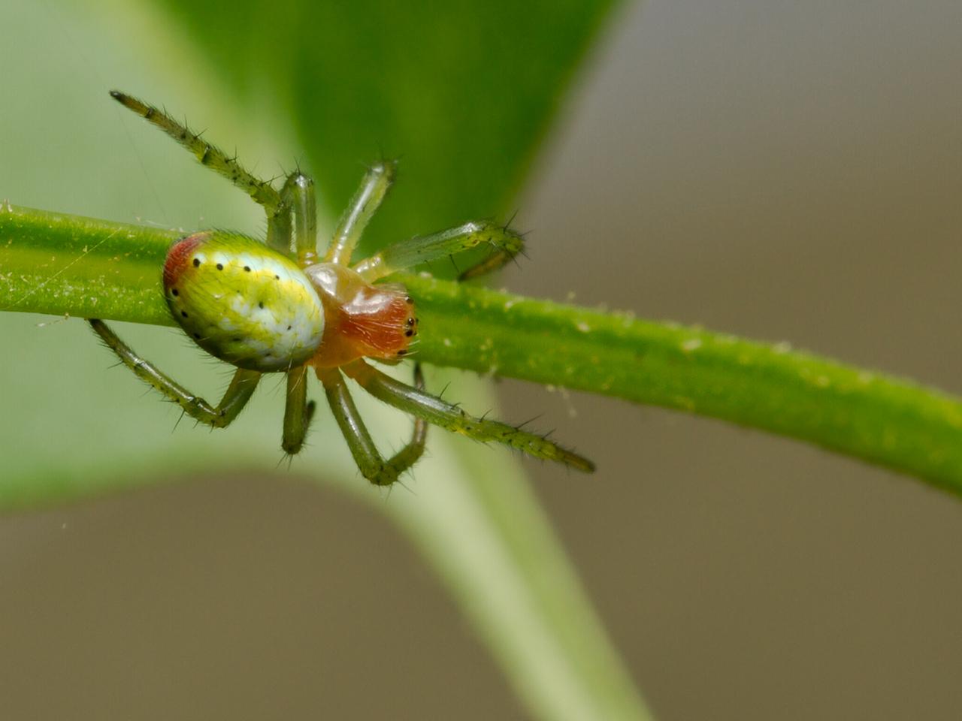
point <16, 374> distance from lens: 4 cm
d(point <16, 374>, the green spider at <312, 313>): 1 cm
depth reading for the green spider at <312, 313>: 3 cm
distance from camera to point <404, 60>: 4 cm
camera-to-point <448, 84> distance: 4 cm
point <28, 395> z-depth: 4 cm
